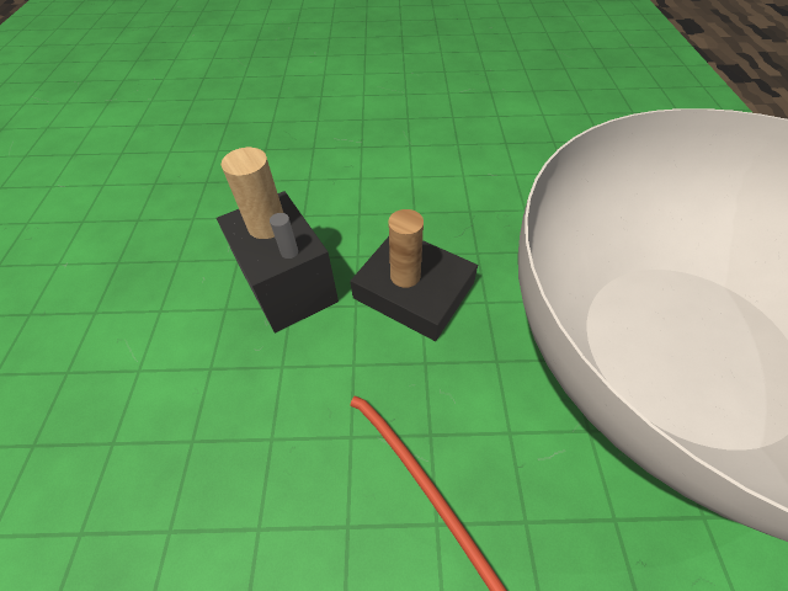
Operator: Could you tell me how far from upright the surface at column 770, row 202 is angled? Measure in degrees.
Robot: 30°
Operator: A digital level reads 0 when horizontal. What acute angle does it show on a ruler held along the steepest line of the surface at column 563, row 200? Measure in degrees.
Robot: 63°
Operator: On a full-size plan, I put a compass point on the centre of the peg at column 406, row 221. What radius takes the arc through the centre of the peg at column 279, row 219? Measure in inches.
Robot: 2.7 inches
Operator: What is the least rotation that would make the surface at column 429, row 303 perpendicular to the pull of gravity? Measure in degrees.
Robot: 0°
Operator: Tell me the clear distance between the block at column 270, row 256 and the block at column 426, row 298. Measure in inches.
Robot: 0.4 inches
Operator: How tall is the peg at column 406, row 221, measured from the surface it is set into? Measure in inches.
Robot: 1.9 inches
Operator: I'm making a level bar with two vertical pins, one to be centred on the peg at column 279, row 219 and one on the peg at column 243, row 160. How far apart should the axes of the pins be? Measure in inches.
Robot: 1.1 inches
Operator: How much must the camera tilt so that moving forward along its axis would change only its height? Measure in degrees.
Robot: 36°
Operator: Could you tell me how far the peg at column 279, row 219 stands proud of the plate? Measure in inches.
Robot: 1.0 inches
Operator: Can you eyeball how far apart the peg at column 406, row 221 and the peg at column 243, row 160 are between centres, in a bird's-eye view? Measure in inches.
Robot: 3.4 inches
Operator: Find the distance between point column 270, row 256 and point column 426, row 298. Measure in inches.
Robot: 3.9 inches
